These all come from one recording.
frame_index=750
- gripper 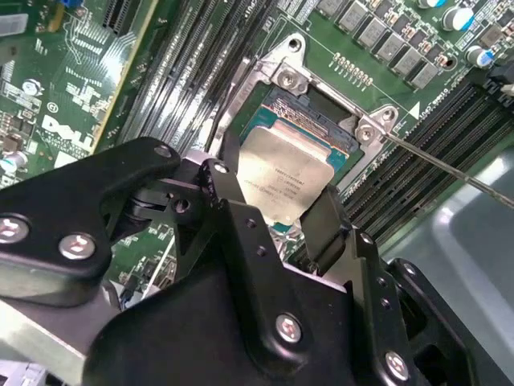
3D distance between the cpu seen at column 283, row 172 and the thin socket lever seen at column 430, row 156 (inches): 3
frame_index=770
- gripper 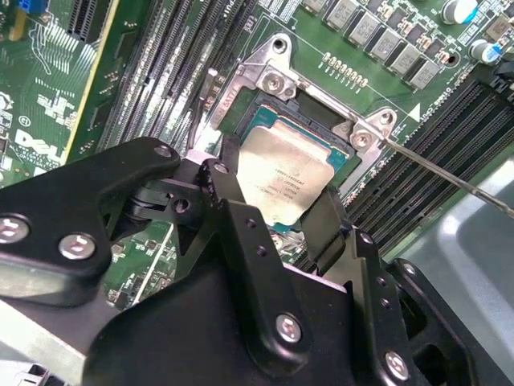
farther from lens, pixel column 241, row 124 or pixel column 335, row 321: pixel column 241, row 124
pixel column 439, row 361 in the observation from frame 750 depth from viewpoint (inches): 3
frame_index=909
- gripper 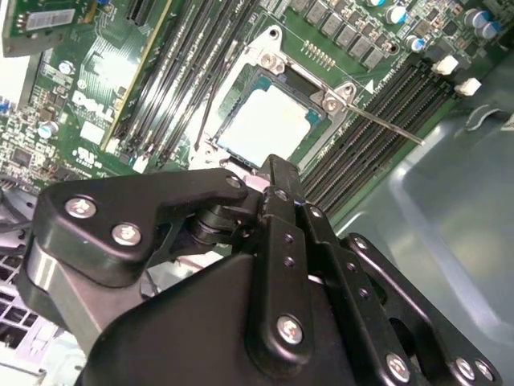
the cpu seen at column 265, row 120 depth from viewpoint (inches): 8
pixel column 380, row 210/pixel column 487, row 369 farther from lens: pixel column 380, row 210
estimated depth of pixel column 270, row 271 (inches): 3
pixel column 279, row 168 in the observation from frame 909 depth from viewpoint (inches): 6
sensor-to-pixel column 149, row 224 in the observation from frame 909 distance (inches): 3
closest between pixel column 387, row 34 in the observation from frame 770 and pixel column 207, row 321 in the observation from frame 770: pixel column 207, row 321 in the observation from frame 770
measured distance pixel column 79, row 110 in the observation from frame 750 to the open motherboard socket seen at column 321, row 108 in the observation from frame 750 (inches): 5
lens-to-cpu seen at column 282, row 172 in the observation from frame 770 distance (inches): 6
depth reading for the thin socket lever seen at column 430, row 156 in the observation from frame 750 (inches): 6
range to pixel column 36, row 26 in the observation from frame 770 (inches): 5
